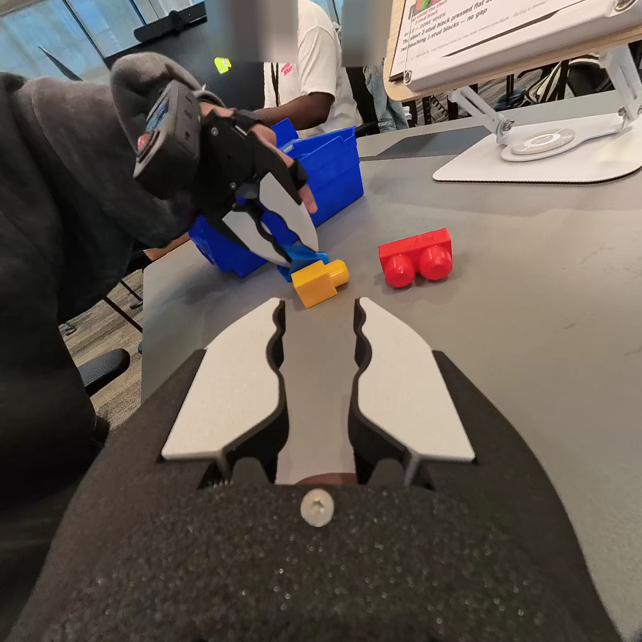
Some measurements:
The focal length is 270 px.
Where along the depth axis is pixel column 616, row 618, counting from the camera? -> 94 mm
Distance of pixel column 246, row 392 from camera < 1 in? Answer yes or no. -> no
